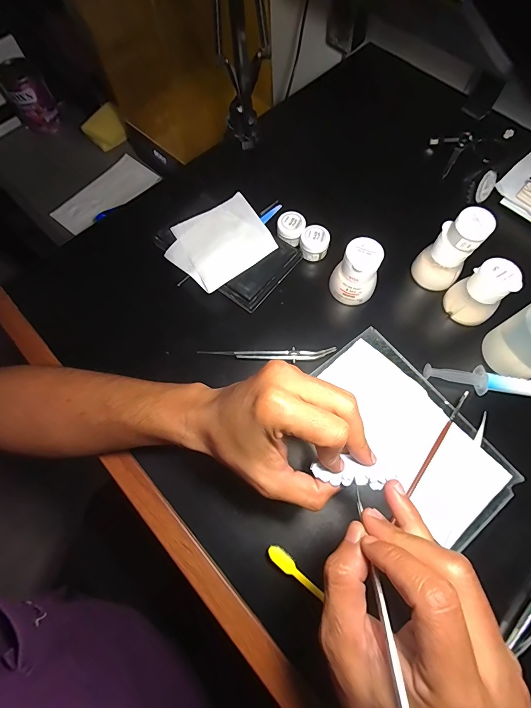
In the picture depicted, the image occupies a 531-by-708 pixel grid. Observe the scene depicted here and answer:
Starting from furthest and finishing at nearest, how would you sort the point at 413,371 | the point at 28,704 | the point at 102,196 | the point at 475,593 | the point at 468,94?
1. the point at 102,196
2. the point at 468,94
3. the point at 413,371
4. the point at 28,704
5. the point at 475,593

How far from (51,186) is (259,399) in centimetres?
116.2

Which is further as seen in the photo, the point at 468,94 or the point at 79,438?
the point at 468,94

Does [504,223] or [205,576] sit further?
[504,223]

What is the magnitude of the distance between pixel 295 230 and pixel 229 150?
0.636 ft

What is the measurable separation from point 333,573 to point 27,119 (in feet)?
3.464

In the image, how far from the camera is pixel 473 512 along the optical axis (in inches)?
11.60

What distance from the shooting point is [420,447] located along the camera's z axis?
31.8 cm

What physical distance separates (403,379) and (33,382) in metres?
0.343

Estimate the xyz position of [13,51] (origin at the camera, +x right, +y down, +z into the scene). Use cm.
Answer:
(-56.6, -67.9, 74.8)

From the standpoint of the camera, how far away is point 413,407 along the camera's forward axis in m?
0.334

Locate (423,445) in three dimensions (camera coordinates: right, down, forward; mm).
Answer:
(151, 88, 318)

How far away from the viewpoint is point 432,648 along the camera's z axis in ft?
0.474

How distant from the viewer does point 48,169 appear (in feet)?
3.131

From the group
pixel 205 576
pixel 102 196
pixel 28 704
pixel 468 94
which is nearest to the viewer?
pixel 28 704

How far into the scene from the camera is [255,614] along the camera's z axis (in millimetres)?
278

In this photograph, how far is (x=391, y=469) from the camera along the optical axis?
31.2 cm

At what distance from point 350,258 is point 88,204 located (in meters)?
0.624

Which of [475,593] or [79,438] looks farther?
[79,438]

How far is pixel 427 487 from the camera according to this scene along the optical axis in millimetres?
303

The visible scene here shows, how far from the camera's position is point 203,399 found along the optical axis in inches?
10.20

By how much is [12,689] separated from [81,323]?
1.344 feet

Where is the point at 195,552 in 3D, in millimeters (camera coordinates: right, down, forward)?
(-61, 172, 288)
